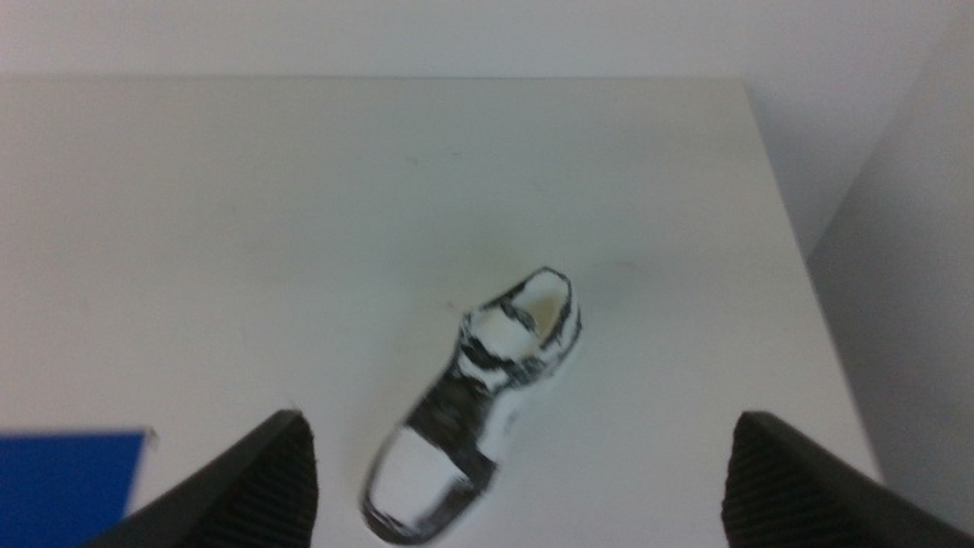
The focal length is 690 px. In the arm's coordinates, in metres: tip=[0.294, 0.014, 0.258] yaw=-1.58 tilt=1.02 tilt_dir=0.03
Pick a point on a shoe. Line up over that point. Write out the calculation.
Shoe: pixel (475, 404)
Where the gripper would land: below the picture
Gap right in the picture ≈ -0.026 m
Gap up in the picture ≈ 0.111 m
Picture right, in the arm's axes = (cos(yaw), sin(yaw)) = (cos(-1.58), sin(-1.58)) = (-0.009, -1.000)
Picture up, in the arm's axes = (-sin(yaw), cos(yaw)) = (1.000, -0.009)
Move = gap right · picture right + gap up · picture up = -0.026 · (-0.009, -1.000) + 0.111 · (1.000, -0.009) = (0.111, 0.025) m
Target = tip + move = (0.294, 0.014) + (0.111, 0.025) = (0.405, 0.039) m
Length of the move = √(0.111² + 0.025²) = 0.114 m
Lined up already (within 0.02 m)? 0.114 ≥ 0.02, so no
